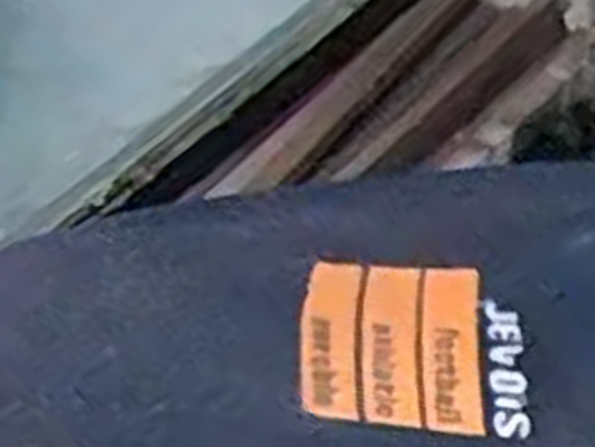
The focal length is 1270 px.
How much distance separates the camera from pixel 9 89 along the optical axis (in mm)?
447

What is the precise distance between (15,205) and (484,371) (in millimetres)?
186

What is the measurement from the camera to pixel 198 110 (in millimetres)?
448

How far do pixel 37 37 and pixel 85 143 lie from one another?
58mm

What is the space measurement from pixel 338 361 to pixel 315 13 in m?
0.207

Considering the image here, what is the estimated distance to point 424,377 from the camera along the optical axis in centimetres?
29.6

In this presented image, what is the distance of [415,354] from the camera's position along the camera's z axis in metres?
0.299

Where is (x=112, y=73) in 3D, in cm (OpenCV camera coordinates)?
(-6.5, -5.2, 44.9)

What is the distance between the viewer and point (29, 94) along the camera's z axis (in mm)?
445

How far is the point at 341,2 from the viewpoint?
0.487 meters

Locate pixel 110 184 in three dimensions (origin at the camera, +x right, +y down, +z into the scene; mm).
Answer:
(-63, -13, 431)

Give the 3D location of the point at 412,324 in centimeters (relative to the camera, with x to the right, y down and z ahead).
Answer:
(2.7, 2.4, 30.5)

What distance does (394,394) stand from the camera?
0.968ft

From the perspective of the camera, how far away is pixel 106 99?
0.440m

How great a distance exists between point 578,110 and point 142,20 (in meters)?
0.473

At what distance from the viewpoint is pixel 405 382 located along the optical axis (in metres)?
0.296
